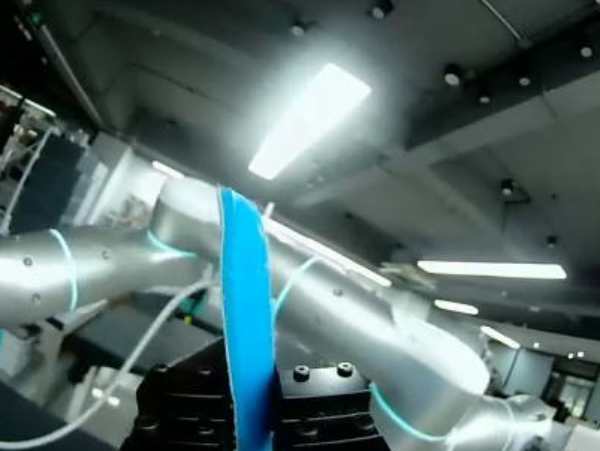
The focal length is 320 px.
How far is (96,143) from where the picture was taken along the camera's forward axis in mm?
4424

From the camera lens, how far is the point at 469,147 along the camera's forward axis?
2.104 m

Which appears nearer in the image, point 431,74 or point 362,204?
point 431,74

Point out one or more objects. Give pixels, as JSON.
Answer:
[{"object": "insole", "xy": [244, 352]}]

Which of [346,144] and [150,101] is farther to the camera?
[150,101]

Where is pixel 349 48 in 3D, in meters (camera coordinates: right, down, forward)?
(0.424, -1.353, 2.163)

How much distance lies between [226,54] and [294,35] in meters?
0.820

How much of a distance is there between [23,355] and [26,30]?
3.933 metres

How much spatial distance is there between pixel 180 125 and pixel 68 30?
7.432 ft

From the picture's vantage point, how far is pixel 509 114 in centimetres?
158.3

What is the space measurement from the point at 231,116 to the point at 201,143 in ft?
3.918

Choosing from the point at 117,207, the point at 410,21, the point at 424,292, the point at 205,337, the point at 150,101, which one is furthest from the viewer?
the point at 424,292

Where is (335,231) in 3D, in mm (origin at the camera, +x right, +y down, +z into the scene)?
(576, 95, 5044)

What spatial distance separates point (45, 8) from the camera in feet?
6.370

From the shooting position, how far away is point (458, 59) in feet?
5.848

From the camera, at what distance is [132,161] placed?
4645 mm

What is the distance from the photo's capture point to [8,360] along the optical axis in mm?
935

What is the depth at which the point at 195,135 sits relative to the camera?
448.4 centimetres
